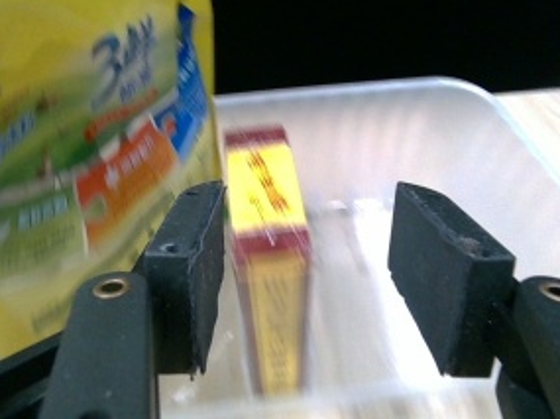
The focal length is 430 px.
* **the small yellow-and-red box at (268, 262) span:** 112mm.
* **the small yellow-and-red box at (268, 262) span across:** 23mm.
